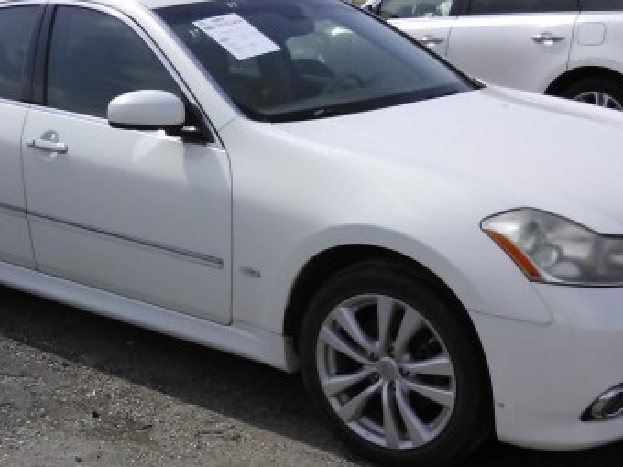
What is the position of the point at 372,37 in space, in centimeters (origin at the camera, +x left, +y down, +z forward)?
(-28, -90, 493)

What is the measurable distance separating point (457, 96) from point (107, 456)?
2109mm

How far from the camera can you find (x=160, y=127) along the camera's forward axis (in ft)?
13.2

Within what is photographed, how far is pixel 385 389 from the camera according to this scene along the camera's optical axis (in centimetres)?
362

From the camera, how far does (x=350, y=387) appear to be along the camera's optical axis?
3726 millimetres

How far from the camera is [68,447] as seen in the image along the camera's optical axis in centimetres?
392

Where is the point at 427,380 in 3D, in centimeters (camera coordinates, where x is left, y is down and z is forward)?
(-39, 49, 353)

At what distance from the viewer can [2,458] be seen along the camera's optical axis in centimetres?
384

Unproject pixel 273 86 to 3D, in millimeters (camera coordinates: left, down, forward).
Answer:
(151, -585, 4241)

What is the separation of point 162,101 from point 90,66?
2.60 feet

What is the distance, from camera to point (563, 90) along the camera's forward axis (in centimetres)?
799

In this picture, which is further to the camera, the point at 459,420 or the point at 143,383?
the point at 143,383

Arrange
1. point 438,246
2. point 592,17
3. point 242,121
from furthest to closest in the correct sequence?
point 592,17, point 242,121, point 438,246

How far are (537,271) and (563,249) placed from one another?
117 millimetres

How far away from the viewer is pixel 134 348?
4.90 meters

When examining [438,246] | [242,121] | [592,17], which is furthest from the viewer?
[592,17]

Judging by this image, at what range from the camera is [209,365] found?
469 cm

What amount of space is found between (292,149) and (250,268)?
47cm

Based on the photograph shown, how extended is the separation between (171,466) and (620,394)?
158cm

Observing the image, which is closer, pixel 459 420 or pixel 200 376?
pixel 459 420

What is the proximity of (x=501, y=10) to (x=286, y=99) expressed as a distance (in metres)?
4.56

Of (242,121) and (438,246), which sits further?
(242,121)

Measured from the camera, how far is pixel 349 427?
12.3 ft
